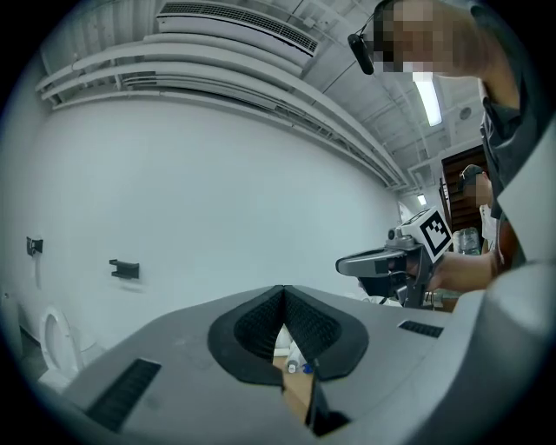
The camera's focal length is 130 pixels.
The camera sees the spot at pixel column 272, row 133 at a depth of 112.2 centimeters.
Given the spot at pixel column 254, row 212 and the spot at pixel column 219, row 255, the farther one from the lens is the spot at pixel column 254, row 212.
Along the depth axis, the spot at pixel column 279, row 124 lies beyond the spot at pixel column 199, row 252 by 48.0 centimeters.
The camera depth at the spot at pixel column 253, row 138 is 101.1 centimeters.
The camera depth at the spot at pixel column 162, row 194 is 64.2 centimeters.
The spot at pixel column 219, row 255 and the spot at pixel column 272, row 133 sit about 117.1 centimeters from each other.
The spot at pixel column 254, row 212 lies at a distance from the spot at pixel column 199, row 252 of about 45.0 centimeters.
